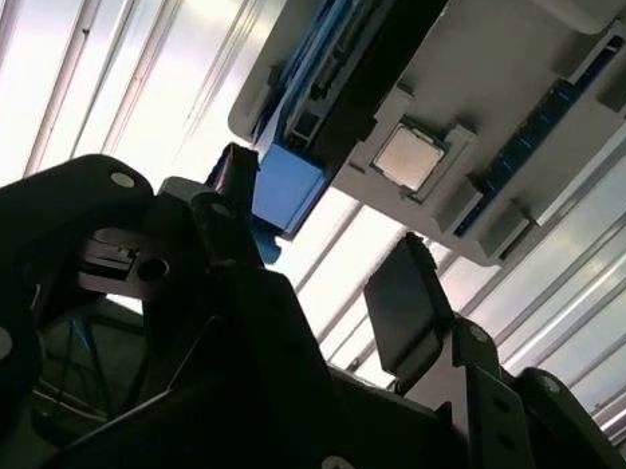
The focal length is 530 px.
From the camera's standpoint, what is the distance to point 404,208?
0.353 metres

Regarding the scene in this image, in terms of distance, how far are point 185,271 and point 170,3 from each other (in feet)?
0.819

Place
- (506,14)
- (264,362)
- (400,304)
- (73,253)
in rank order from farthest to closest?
(506,14) → (400,304) → (73,253) → (264,362)

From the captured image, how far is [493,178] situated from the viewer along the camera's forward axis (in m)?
0.327

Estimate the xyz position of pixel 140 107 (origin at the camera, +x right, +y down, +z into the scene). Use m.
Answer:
(-0.109, -0.080, 0.331)

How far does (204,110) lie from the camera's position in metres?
0.332

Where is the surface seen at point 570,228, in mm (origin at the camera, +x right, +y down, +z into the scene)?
(176, -4, 371)

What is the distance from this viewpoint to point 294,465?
62 millimetres

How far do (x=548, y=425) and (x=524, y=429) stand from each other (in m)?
0.021

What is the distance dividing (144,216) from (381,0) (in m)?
0.100

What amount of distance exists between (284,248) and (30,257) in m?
0.305

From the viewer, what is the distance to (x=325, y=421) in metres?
0.070

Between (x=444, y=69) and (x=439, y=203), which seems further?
(x=439, y=203)

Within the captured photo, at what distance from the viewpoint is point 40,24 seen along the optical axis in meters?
0.307

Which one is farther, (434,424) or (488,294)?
(488,294)

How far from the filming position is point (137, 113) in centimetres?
33.3

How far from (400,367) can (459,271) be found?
0.273 metres

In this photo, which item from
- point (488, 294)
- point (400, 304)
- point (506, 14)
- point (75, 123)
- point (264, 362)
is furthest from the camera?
point (488, 294)

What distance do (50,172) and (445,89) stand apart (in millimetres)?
265

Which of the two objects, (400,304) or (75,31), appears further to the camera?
(75,31)

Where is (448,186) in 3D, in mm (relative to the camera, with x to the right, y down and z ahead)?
(86, -30, 343)

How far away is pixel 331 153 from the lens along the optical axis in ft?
0.586

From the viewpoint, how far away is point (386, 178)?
1.114 ft
